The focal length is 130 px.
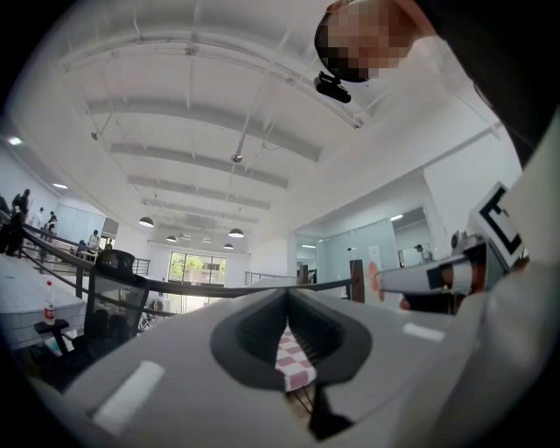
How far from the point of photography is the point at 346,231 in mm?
4042

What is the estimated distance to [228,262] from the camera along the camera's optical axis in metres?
5.193

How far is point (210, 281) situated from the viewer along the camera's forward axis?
15.556 ft

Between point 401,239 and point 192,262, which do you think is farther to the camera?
point 192,262

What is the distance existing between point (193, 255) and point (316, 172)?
17.978ft

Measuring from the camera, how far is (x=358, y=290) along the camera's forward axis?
159.7 centimetres

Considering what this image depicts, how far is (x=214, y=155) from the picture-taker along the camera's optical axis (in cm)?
283.9

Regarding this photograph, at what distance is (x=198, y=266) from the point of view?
15.560ft

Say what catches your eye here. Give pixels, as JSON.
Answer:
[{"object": "cloth", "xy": [295, 363]}]

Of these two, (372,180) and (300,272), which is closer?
(372,180)

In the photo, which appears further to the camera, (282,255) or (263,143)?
(282,255)

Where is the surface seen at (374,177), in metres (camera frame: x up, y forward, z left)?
(0.677, 1.638, -1.337)

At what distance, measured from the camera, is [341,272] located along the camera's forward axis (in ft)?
12.711

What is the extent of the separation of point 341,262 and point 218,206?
4.740m

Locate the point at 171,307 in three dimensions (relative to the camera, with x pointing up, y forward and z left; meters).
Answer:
(-3.491, 3.966, 4.598)

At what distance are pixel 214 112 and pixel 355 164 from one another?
263.7 cm

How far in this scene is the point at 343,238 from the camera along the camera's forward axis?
410.2 centimetres

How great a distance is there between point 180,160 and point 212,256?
391.1 cm
